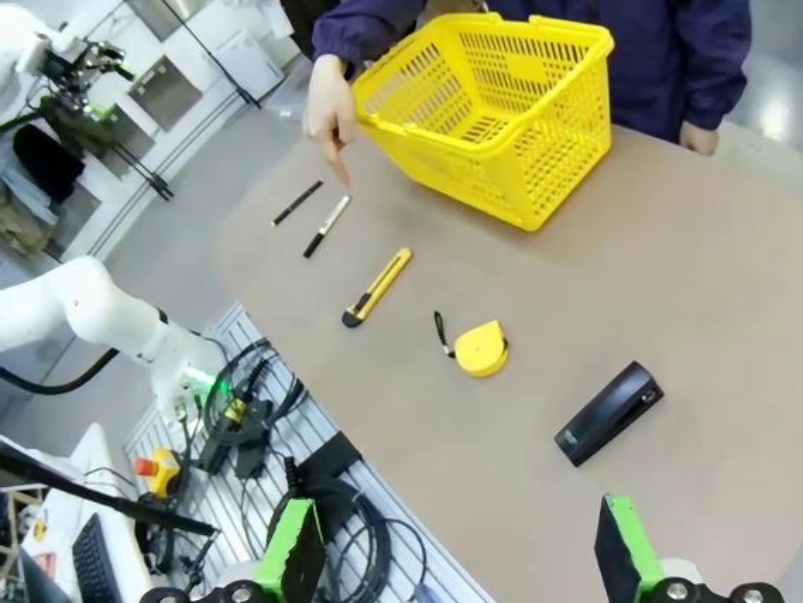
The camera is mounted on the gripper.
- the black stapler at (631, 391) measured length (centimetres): 11.1
